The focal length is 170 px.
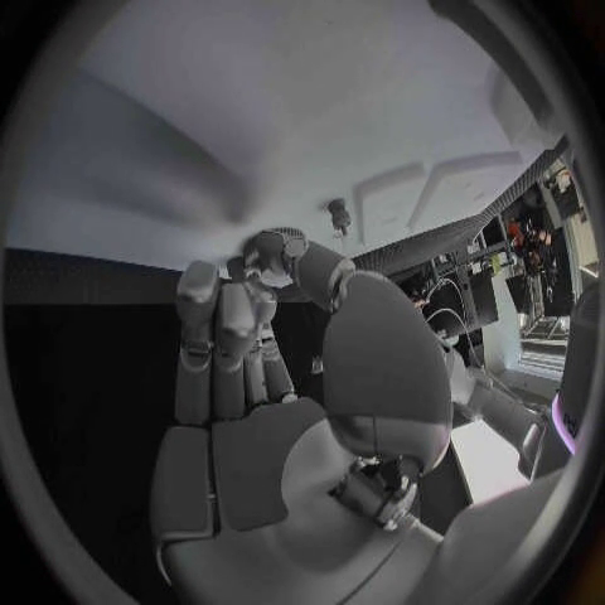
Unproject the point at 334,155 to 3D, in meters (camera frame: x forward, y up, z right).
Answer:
(0.076, 0.062, 0.020)

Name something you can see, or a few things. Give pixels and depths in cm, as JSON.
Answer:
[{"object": "small peg", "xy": [338, 214], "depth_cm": 11.6}]

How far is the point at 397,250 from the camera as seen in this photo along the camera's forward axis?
12.19 inches

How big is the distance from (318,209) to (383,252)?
0.236m

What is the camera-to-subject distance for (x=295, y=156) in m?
0.073

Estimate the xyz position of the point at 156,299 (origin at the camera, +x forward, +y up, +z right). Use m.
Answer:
(0.187, 0.003, -0.192)

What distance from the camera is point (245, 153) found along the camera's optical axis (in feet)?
0.207

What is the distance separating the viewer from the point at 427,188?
10.6 centimetres

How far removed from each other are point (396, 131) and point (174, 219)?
13.1cm

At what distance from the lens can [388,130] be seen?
0.061 m

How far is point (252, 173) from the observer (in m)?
0.076

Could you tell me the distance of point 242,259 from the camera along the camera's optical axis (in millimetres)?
156

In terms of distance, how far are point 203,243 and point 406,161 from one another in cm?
15.3

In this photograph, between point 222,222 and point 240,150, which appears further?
point 222,222

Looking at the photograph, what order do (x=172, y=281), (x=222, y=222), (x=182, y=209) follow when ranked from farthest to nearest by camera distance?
1. (x=172, y=281)
2. (x=222, y=222)
3. (x=182, y=209)

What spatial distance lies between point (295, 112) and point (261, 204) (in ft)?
0.185

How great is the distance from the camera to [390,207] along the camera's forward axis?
124 mm
